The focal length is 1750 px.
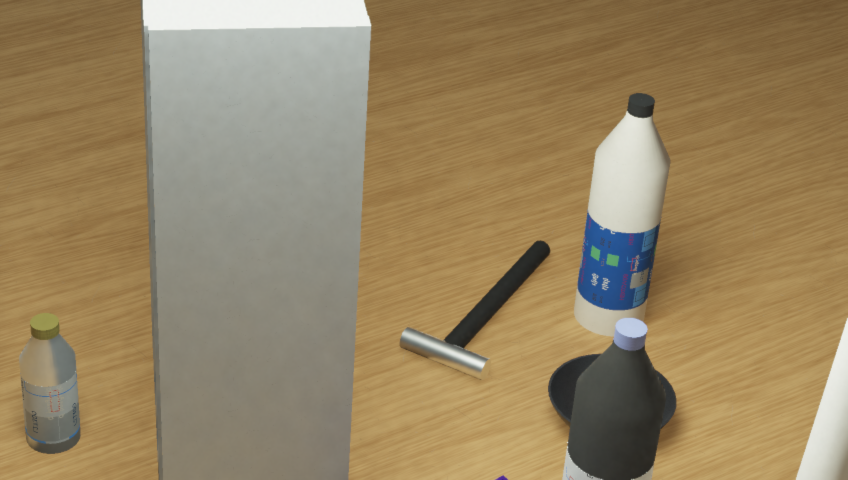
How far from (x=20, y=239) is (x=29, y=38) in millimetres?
533

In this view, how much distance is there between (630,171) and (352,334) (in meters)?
0.52

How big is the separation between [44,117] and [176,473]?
0.93 metres

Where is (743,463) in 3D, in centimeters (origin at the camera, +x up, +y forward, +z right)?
(-25.2, 197.5, 36.0)

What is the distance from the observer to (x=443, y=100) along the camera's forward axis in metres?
2.59

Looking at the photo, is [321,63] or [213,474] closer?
[321,63]

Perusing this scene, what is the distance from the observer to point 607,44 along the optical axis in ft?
9.08

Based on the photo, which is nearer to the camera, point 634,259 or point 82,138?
point 634,259

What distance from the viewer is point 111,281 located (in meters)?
2.18

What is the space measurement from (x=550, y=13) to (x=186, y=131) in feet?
4.75

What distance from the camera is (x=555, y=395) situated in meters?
2.01

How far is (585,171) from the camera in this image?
2.46m

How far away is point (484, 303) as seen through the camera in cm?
214.8

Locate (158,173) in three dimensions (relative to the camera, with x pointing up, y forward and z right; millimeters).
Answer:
(57, 1500, -227)

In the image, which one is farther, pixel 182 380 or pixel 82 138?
pixel 82 138

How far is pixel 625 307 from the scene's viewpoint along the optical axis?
2128 millimetres

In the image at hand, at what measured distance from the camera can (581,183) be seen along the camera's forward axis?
7.976 ft
